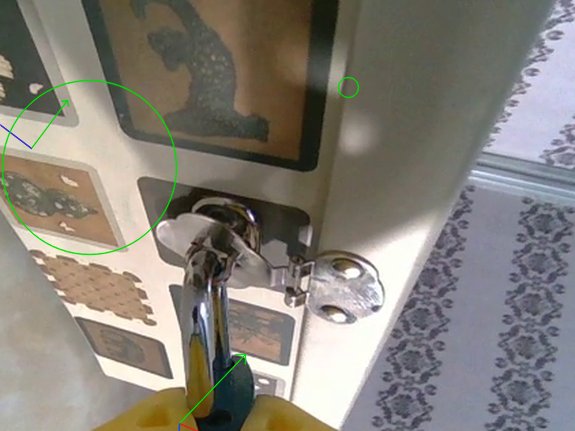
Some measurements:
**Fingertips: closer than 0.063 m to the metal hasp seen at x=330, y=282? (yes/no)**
yes

